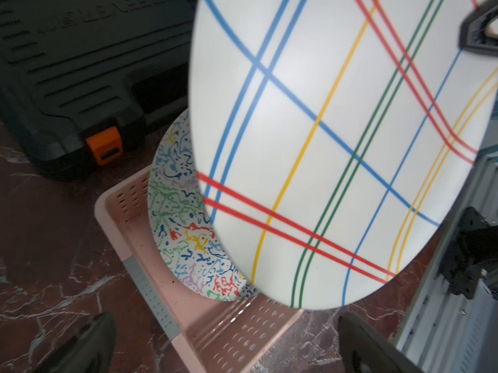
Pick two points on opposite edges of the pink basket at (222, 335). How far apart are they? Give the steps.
Real size ≈ 21.1 cm
Edges: (95, 204), (259, 358)
Apparent size = √((259 - 95)² + (358 - 204)²) = 225 px
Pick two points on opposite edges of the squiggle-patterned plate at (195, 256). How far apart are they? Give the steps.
Real size ≈ 18.9 cm
Edges: (159, 144), (217, 299)
Apparent size = √((217 - 159)² + (299 - 144)²) = 165 px
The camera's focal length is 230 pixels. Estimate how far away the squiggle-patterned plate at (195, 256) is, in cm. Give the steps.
Depth = focal length · real size / apparent size = 230 · 18.9 / 165 = 26.3 cm
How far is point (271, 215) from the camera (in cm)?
12.1
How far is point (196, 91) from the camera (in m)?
0.088
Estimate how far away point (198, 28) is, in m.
0.081
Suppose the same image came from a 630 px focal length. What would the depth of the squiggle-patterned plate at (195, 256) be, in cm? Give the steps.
Depth = focal length · real size / apparent size = 630 · 18.9 / 165 = 72.2 cm
